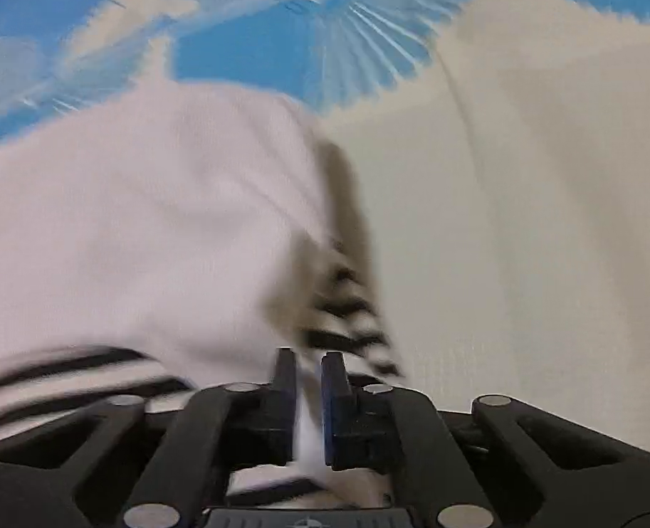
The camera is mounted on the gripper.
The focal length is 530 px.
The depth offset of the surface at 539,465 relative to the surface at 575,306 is -146 mm.
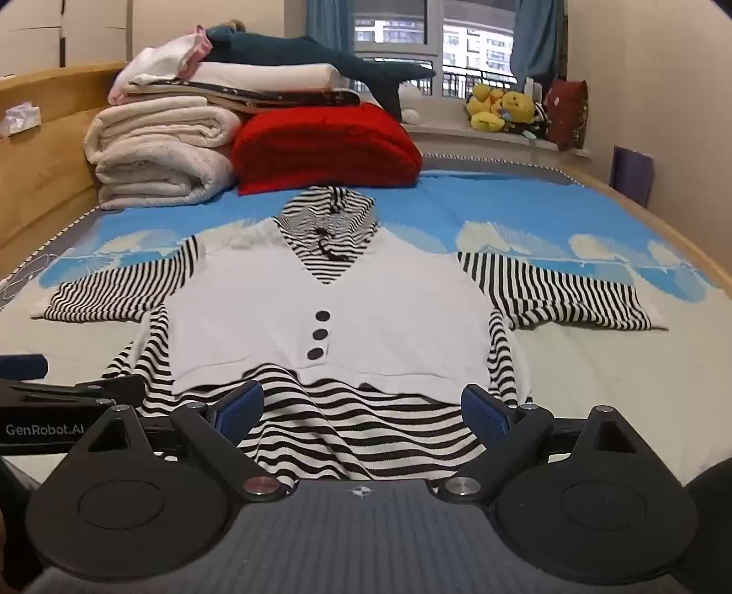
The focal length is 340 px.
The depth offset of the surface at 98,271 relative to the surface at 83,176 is -266 mm.
